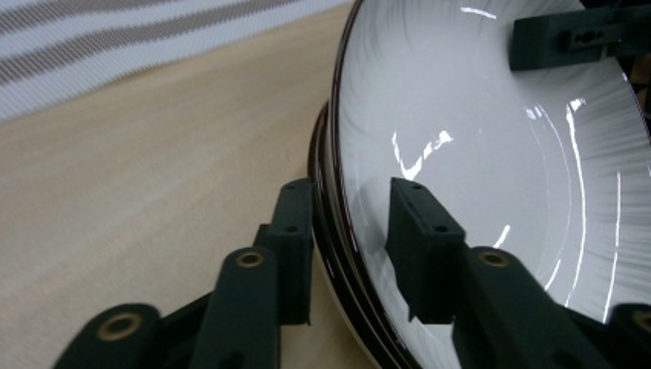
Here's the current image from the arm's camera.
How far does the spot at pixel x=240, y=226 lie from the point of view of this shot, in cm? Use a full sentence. Relative to the camera, the spot at pixel x=240, y=226 sits at a depth of 13.3 cm.
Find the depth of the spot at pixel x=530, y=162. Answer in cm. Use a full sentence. In camera coordinates, the spot at pixel x=530, y=162 has a depth of 18.4 cm.
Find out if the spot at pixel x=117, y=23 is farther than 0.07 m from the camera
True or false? True
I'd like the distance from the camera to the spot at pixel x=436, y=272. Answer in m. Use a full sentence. In camera coordinates, the spot at pixel x=436, y=272 has a depth of 0.071 m.
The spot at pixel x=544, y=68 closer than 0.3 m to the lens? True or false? True
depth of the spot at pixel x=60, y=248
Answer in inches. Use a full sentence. From where the picture was taken, the spot at pixel x=60, y=248 is about 4.1 in away.
